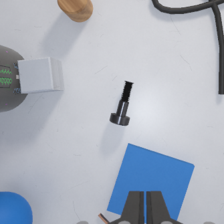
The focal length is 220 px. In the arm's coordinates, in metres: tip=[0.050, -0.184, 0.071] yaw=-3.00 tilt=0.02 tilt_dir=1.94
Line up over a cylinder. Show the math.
Cylinder: at (75, 3)
Spot straight below the gripper: (144, 156)
Error right in the picture: about -0.059 m
Error up in the picture: about 0.143 m
Picture right, in the arm's axes = (cos(yaw), sin(yaw)) = (cos(-3.00), sin(-3.00)) = (-0.990, -0.141)
Picture up, in the arm's axes = (-sin(yaw), cos(yaw)) = (0.141, -0.990)
Move = error right * picture right + error up * picture up = -0.059 * (-0.990, -0.141) + 0.143 * (0.141, -0.990) = (0.079, -0.133) m
Target = tip + move = (0.050, -0.184) + (0.079, -0.133) = (0.129, -0.317) m
Distance to move = sqrt(0.079^2 + (-0.133)^2) = 0.155 m
Lined up already (within 0.02 m)? 0.155 >= 0.02, so no
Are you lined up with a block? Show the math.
Block: at (40, 75)
Spot straight below the gripper: (144, 156)
Error right in the picture: about -0.090 m
Error up in the picture: about 0.078 m
Picture right, in the arm's axes = (cos(yaw), sin(yaw)) = (cos(-3.00), sin(-3.00)) = (-0.990, -0.141)
Picture up, in the arm's axes = (-sin(yaw), cos(yaw)) = (0.141, -0.990)
Move = error right * picture right + error up * picture up = -0.090 * (-0.990, -0.141) + 0.078 * (0.141, -0.990) = (0.100, -0.065) m
Target = tip + move = (0.050, -0.184) + (0.100, -0.065) = (0.150, -0.249) m
Distance to move = sqrt(0.100^2 + (-0.065)^2) = 0.119 m
Lined up (within 0.02 m)? 0.119 >= 0.02, so no
